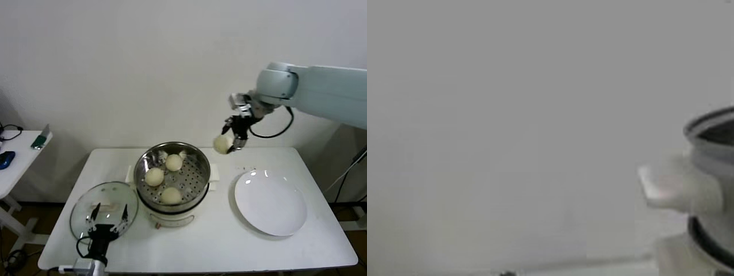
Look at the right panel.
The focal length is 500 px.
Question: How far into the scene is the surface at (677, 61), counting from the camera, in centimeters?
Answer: roughly 62.3 cm

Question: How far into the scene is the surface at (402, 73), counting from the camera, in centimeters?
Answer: roughly 66.8 cm

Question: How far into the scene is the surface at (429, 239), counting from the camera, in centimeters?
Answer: roughly 70.7 cm

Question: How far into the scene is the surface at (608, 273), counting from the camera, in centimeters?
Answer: roughly 64.2 cm

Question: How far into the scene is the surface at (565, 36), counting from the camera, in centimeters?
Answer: roughly 63.4 cm

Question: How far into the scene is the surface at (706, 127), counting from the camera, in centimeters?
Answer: roughly 38.0 cm

